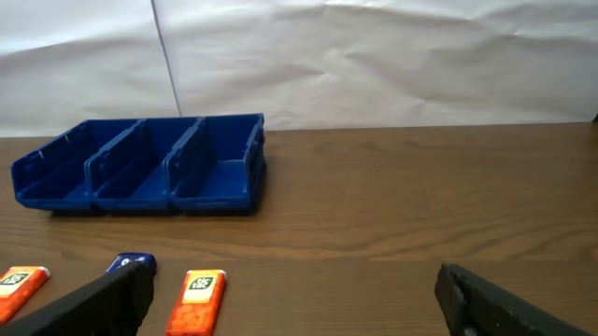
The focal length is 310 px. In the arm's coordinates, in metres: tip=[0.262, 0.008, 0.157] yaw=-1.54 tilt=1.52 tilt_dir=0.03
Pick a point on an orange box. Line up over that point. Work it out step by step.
Orange box: pixel (192, 321)
Spot straight below the gripper: below the image
Error right in the image ~ -0.099 m
Error up in the image ~ 0.083 m
Image right, in the arm's axes = (cos(yaw), sin(yaw)) = (cos(-1.54), sin(-1.54)) = (0.031, -1.000)
Image up, in the arm's axes = (-sin(yaw), cos(yaw)) = (1.000, 0.031)
Move = error right * image right + error up * image up = -0.099 * (0.031, -1.000) + 0.083 * (1.000, 0.031) = (0.080, 0.102) m
New position = tip + move = (0.262, 0.008) + (0.080, 0.102) = (0.342, 0.110) m
Distance to move = sqrt(0.080**2 + 0.102**2) = 0.130 m
Lined up before the move (within 0.02 m)? 0.130 >= 0.02, so no
